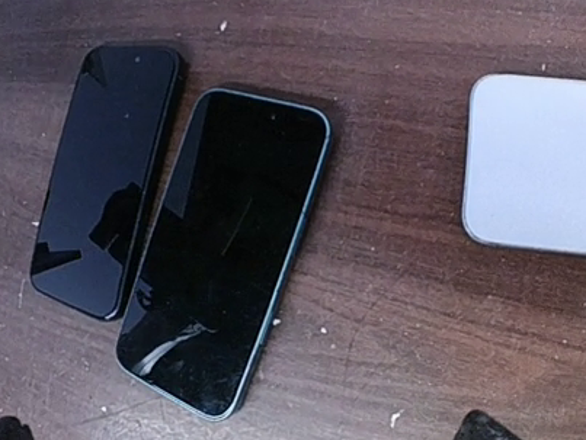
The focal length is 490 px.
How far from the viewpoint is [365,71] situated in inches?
8.49

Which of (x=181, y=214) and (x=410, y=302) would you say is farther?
(x=181, y=214)

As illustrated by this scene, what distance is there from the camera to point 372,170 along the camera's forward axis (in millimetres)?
209

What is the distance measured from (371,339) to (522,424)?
7.5 cm

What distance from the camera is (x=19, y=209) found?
0.273 meters

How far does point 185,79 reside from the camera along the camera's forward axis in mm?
245

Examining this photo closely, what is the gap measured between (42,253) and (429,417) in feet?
0.711

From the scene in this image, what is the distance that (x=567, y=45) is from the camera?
7.38 inches

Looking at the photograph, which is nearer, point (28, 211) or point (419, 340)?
point (419, 340)

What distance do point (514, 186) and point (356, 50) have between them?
0.094 metres

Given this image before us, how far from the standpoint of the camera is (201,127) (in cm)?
22.9

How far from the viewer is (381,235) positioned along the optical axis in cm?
20.5

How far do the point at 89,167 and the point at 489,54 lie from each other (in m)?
0.208

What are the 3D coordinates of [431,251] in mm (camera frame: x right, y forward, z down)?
(57, 198, 13)

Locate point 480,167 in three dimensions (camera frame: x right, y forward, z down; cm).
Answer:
(7.6, 18.9, -2.0)

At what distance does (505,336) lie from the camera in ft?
0.603

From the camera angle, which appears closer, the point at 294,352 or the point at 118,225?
the point at 294,352
